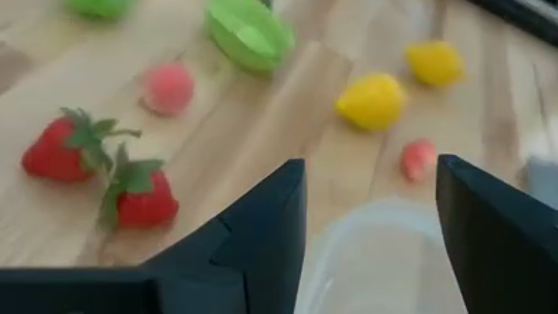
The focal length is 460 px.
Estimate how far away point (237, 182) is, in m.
0.275
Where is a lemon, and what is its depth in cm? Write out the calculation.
Pixel: (371, 101)
Opposite edges: (353, 123), (395, 81)
Size in pixels = √((395 - 353)² + (123 - 81)²) = 59 px
Physical size ≈ 4.5 cm
Depth = focal length · physical size / size in pixels = 460 · 4.5 / 59 = 35.1 cm
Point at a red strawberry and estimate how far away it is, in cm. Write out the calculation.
Pixel: (64, 157)
Opposite edges: (50, 124), (100, 168)
Size in pixels = √((100 - 50)² + (168 - 124)²) = 67 px
Physical size ≈ 3.3 cm
Depth = focal length · physical size / size in pixels = 460 · 3.3 / 67 = 22.7 cm
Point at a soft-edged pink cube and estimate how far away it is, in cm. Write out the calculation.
Pixel: (169, 85)
Opposite edges: (168, 64), (168, 114)
Size in pixels = 114 - 64 = 50 px
Physical size ≈ 3.1 cm
Depth = focal length · physical size / size in pixels = 460 · 3.1 / 50 = 28.5 cm
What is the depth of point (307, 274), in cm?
24.7
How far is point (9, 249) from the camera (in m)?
0.199
